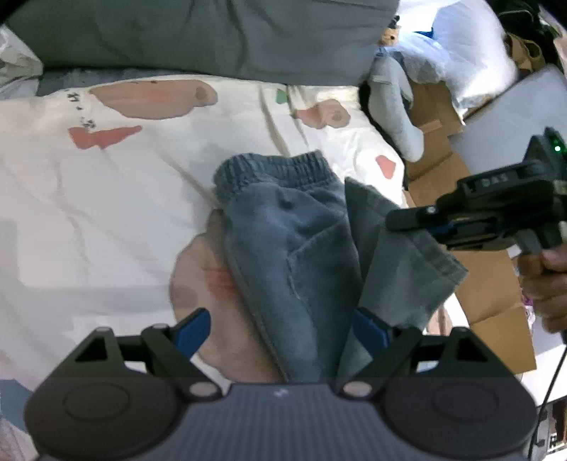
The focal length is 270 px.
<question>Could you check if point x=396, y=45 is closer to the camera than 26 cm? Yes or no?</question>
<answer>no</answer>
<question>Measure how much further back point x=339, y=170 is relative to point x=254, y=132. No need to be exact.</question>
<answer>~8 cm</answer>
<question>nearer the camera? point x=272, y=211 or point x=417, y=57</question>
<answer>point x=272, y=211</answer>
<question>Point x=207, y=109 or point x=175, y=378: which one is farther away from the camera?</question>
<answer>point x=207, y=109</answer>
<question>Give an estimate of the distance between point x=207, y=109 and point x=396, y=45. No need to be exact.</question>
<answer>~64 cm</answer>
